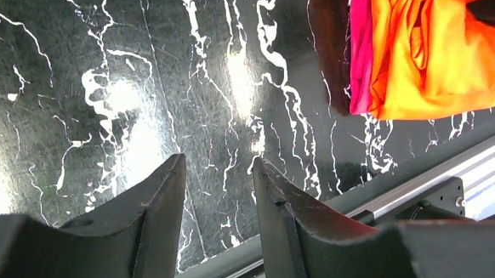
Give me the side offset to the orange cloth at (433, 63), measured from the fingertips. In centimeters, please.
19.9 centimeters to the right.
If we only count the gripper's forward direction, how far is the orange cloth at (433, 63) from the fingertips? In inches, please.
6.4 inches.
